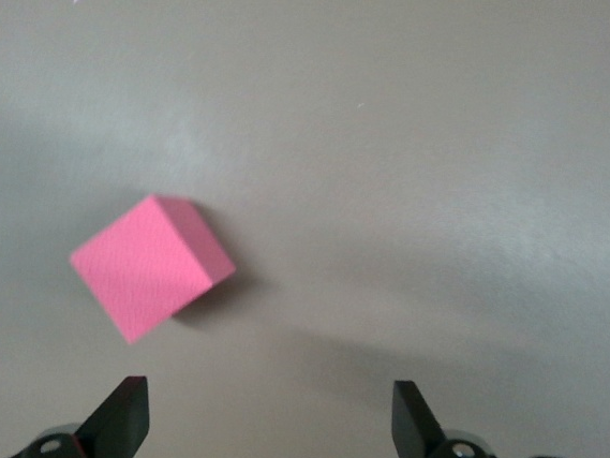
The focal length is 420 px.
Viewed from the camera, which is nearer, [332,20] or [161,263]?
[161,263]

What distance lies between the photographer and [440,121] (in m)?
0.28

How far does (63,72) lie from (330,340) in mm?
258

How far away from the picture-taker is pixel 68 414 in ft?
0.96

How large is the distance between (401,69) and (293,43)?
0.07 m

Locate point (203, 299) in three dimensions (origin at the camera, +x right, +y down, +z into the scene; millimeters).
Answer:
(-71, 49, 287)

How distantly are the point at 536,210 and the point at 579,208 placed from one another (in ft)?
0.09

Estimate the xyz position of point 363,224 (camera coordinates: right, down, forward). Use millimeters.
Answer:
(40, -3, 281)

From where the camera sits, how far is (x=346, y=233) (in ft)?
0.93

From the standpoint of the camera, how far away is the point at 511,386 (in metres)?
0.28

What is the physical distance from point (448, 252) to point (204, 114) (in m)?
0.19

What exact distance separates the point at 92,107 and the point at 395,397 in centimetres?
26.4

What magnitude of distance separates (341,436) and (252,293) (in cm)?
12.0

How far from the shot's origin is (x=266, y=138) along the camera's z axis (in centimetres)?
27.9

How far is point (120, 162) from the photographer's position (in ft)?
0.93

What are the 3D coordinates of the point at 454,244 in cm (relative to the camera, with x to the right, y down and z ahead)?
(10.0, 1.0, 28.1)

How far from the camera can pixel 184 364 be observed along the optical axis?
290 millimetres

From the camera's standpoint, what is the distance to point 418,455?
11.6cm

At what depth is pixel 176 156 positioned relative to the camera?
0.28 metres

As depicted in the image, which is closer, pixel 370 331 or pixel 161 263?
pixel 161 263

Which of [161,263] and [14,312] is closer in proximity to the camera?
[161,263]
